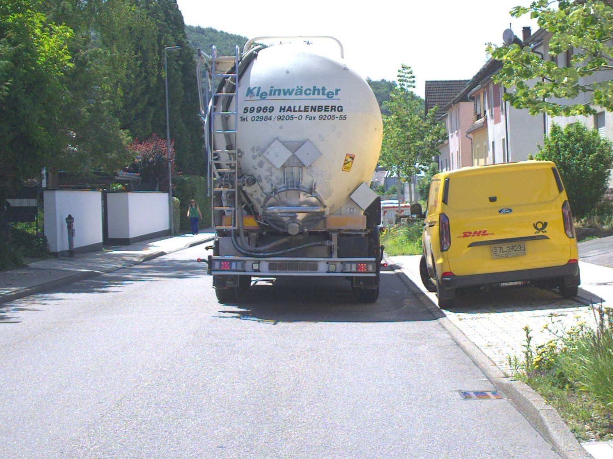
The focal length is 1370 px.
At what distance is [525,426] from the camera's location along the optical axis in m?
9.37

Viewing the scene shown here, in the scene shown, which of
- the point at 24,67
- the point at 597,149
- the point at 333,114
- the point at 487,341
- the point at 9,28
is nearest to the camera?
the point at 487,341

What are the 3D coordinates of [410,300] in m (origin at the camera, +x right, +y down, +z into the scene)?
(1.63, 1.10, 21.40)

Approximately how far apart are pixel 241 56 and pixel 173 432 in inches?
403

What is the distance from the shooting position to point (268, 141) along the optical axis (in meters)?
18.4

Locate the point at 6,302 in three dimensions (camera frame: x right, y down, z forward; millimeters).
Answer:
(-4576, 1109, 20970)

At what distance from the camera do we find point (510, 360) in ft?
42.6

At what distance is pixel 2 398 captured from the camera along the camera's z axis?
1080 centimetres

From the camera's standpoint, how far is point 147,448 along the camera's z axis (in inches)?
334

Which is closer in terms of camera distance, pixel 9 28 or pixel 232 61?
pixel 232 61

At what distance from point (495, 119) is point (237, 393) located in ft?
200

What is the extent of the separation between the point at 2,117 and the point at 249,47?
641cm

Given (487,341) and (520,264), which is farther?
(520,264)

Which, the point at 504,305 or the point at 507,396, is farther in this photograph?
the point at 504,305

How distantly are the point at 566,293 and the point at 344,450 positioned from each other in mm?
12491

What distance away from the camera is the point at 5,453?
27.2 feet

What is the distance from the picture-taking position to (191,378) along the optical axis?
39.1 ft

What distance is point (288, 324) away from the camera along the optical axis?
17318mm

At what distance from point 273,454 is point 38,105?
62.3 feet

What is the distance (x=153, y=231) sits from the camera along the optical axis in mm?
51263

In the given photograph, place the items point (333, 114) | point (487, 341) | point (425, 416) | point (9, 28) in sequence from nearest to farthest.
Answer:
1. point (425, 416)
2. point (487, 341)
3. point (333, 114)
4. point (9, 28)

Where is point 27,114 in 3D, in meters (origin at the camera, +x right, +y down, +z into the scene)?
(-5.41, -2.22, 26.60)

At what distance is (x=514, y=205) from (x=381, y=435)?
9811mm
